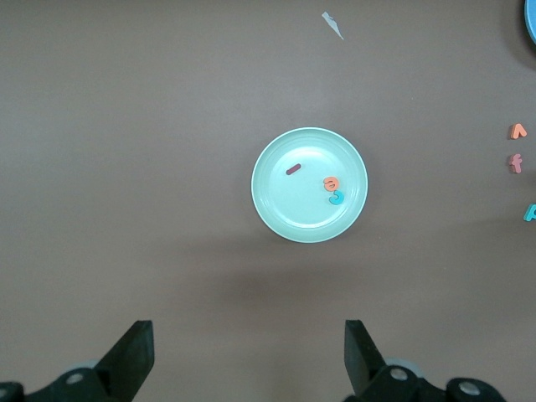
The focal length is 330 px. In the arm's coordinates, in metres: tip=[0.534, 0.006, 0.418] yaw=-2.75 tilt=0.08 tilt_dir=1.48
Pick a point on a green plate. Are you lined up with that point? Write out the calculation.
Green plate: pixel (291, 196)
Going straight down, the gripper lands at: (273, 202)
Gap right in the image ≈ 0.031 m
Gap up in the image ≈ 0.011 m
Image right, in the arm's axes = (cos(yaw), sin(yaw)) = (cos(-2.75), sin(-2.75)) = (-0.924, -0.382)
Image up, in the arm's axes = (-sin(yaw), cos(yaw)) = (0.382, -0.924)
Move = gap right × image right + gap up × image up = 0.031 × (-0.924, -0.382) + 0.011 × (0.382, -0.924) = (-0.024, -0.022) m
Goal = tip + move = (0.534, 0.006) + (-0.024, -0.022) = (0.510, -0.016) m
Distance to move = √((-0.024)² + (-0.022)²) = 0.033 m
Lined up (within 0.02 m)? 0.033 ≥ 0.02, so no
